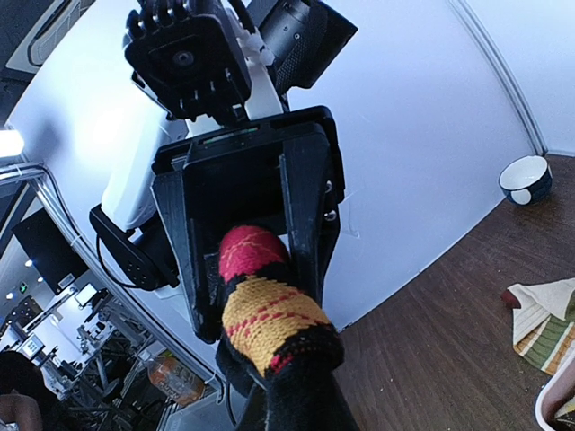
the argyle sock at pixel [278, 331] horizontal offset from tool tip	0.5 cm left
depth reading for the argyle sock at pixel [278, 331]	7.2 cm
